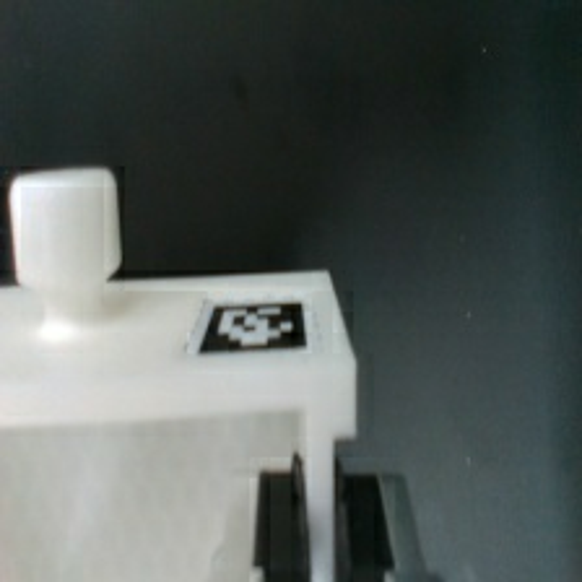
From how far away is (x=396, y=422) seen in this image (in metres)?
0.141

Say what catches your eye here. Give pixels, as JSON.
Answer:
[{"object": "tag", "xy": [258, 328]}, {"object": "tray", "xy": [157, 378]}]

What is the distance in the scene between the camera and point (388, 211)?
0.438ft

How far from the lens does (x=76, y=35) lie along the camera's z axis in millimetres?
128

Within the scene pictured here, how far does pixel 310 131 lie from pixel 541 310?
84 mm

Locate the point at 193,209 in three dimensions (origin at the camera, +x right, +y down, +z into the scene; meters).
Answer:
(-0.033, -0.014, 0.134)

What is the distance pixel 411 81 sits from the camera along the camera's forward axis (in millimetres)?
129

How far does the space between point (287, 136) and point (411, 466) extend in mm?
76

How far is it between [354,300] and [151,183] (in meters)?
0.070

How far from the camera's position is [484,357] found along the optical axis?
13.8 centimetres

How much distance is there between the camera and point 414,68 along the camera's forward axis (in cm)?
12.9

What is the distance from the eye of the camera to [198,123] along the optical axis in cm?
13.1

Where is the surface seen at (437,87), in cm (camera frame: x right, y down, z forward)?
(4.5, -3.5, 12.9)

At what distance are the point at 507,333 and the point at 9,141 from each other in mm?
167

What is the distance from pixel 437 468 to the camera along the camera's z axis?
0.468 ft
